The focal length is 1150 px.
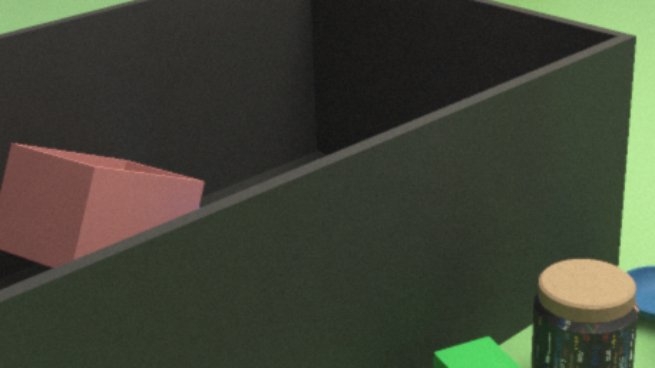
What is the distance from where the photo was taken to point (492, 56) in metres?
1.040

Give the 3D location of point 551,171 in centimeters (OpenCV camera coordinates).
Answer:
(17.6, -1.0, 90.0)

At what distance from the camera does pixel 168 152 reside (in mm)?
1134

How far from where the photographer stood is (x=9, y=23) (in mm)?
1754

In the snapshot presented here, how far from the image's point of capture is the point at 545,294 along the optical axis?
2.659ft

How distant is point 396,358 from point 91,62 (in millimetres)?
411

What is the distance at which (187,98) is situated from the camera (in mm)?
1129

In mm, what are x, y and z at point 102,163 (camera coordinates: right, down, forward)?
(-203, -18, 1050)

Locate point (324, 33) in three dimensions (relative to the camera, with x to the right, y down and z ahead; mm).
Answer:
(-3, -158, 1204)

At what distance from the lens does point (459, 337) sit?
87.9cm

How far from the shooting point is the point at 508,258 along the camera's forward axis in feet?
2.932

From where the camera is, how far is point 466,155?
2.680 feet

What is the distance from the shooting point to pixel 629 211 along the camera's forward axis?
3.690ft
